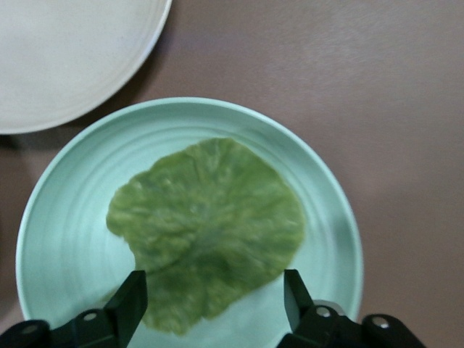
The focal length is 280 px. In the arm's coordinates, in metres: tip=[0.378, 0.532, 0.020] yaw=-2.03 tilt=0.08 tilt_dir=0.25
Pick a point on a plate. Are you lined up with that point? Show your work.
Plate: pixel (62, 239)
Where the gripper would land: (216, 272)
Error right in the image ≈ -0.093 m
Error up in the image ≈ 0.022 m
Image right, in the arm's axes = (cos(yaw), sin(yaw)) = (cos(-2.03), sin(-2.03)) = (-0.443, -0.896)
Image up, in the arm's axes = (-sin(yaw), cos(yaw)) = (0.896, -0.443)
Move = error right × image right + error up × image up = -0.093 × (-0.443, -0.896) + 0.022 × (0.896, -0.443) = (0.061, 0.074) m
Goal = tip + move = (0.378, 0.532) + (0.061, 0.074) = (0.439, 0.606) m
Distance to move = √(0.061² + 0.074²) = 0.096 m
Lined up (within 0.02 m)? 0.096 ≥ 0.02, so no
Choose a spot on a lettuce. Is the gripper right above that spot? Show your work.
Lettuce: pixel (210, 221)
Where the gripper would land: (216, 272)
Error right in the image ≈ -0.003 m
Error up in the image ≈ 0.032 m
Image right, in the arm's axes = (cos(yaw), sin(yaw)) = (cos(-2.03), sin(-2.03)) = (-0.443, -0.896)
Image up, in the arm's axes = (-sin(yaw), cos(yaw)) = (0.896, -0.443)
Move = error right × image right + error up × image up = -0.003 × (-0.443, -0.896) + 0.032 × (0.896, -0.443) = (0.030, -0.011) m
Goal = tip + move = (0.378, 0.532) + (0.030, -0.011) = (0.408, 0.521) m
Distance to move = √(0.030² + (-0.011)²) = 0.032 m
Lined up (within 0.02 m)? 0.032 ≥ 0.02, so no
